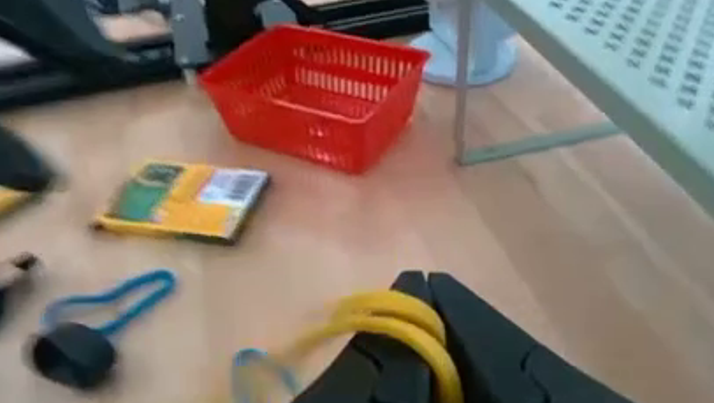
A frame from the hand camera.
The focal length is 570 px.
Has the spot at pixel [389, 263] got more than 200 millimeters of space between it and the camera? Yes.
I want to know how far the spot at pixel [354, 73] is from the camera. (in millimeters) 488 millimeters, roughly.
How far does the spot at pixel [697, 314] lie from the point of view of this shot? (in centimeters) Maybe 30.8 centimeters.
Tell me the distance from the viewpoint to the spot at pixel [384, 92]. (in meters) The spot at pixel [384, 92] sits about 0.478 meters away.
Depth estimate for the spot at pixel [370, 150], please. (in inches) I'd say 16.3 inches.
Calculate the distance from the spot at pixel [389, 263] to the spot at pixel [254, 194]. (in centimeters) Around 11.2 centimeters.
